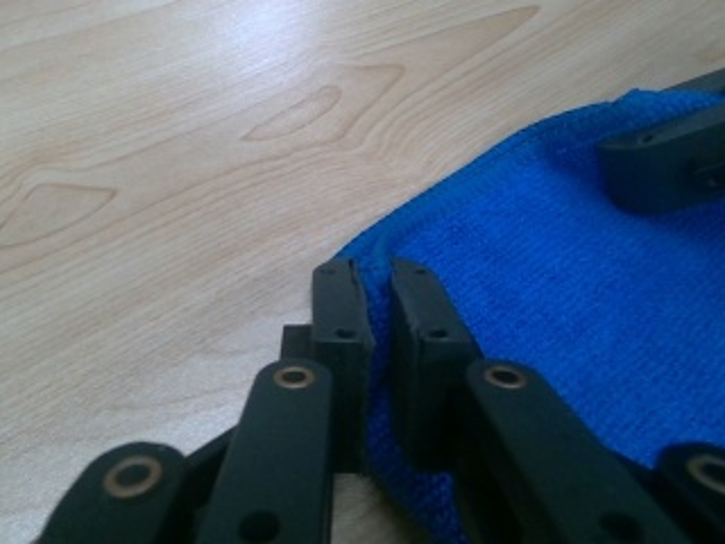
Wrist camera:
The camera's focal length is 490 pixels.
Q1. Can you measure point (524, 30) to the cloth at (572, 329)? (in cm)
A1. 13.0 centimetres

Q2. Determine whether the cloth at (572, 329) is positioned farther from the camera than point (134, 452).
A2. yes

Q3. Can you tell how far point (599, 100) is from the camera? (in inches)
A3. 6.9 inches

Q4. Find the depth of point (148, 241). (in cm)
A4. 11.5 centimetres

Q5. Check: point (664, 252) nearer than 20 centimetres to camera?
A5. yes

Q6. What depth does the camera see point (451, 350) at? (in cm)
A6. 7.4 centimetres

